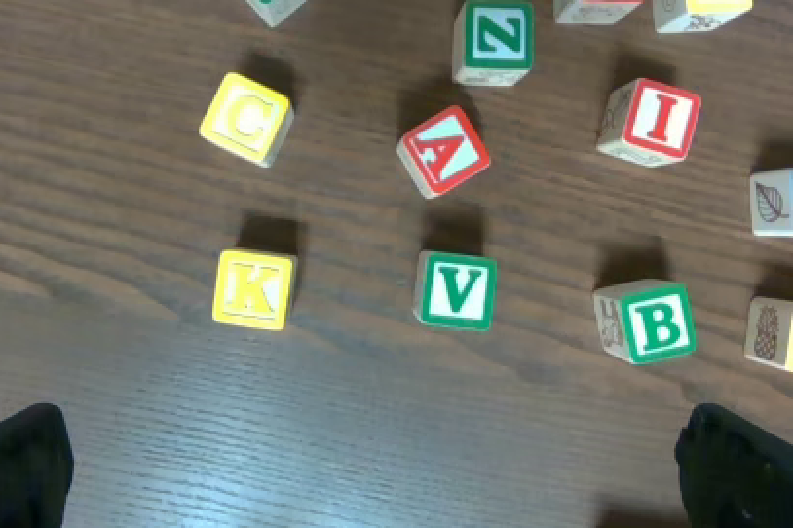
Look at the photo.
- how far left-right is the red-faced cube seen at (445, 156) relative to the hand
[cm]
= 3.3 to the right
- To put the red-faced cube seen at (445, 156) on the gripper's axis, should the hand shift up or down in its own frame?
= down
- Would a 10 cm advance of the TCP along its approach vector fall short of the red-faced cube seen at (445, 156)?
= Yep.
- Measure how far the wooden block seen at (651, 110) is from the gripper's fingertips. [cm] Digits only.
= 23.0
